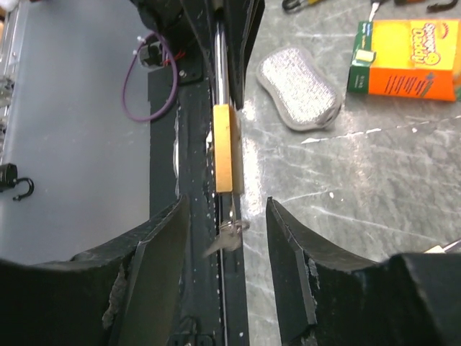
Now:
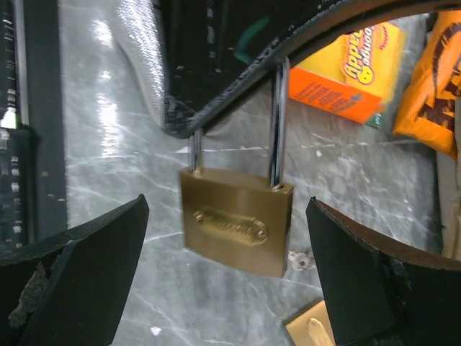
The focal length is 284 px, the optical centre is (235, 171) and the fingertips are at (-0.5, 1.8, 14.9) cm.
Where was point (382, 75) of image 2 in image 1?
[447, 55]
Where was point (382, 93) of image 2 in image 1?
[451, 67]
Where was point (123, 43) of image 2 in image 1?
[265, 85]
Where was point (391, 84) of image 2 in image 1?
[459, 59]
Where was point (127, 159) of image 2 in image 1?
[271, 151]
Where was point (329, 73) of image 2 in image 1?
[400, 64]
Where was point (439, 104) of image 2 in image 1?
out of view
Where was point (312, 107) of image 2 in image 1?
[402, 97]
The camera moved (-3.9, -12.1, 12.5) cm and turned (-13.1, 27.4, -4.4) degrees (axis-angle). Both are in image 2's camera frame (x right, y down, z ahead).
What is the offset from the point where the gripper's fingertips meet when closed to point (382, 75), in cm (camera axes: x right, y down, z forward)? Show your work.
Same point in image 1: (447, 55)
Lens distortion: small
Without the rotation = (447, 55) rotated by (13.1, -27.4, 4.4) degrees = (302, 15)
Disparity in x = 302 − 382 = -80 px
Pixels from centre = 302 − 235 = 67 px
Depth = (focal length × move right − pixels from centre × move ahead) ÷ disparity = (284 × (-3.9) − 67 × 12.5) ÷ (-80) = (-1107.6 − 837.5) ÷ (-80) = -1945.1 ÷ (-80) = 24.3 cm
Right of the camera ≈ 12.6 cm
Down from the camera ≈ -8.4 cm
Offset = (right, down, depth) − fingertips = (12.6, -8.4, 24.3) − (-0.5, 1.8, 14.9) = (13.1, -10.2, 9.4) cm
Between the fingers? no
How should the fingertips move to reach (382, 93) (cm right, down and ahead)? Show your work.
Same point in image 1: (451, 67)
Lens distortion: small
Without the rotation = (451, 67) rotated by (13.1, -27.4, 4.4) degrees = (303, 28)
Disparity in x = 303 − 382 = -79 px
Pixels from centre = 303 − 235 = 68 px
Depth = (focal length × move right − pixels from centre × move ahead) ÷ disparity = (284 × (-3.9) − 68 × 12.5) ÷ (-79) = (-1107.6 − 850) ÷ (-79) = -1957.6 ÷ (-79) = 24.8 cm
Right of the camera ≈ 13.0 cm
Down from the camera ≈ -6.9 cm
Offset = (right, down, depth) − fingertips = (13.0, -6.9, 24.8) − (-0.5, 1.8, 14.9) = (13.5, -8.7, 9.9) cm
Between the fingers? no
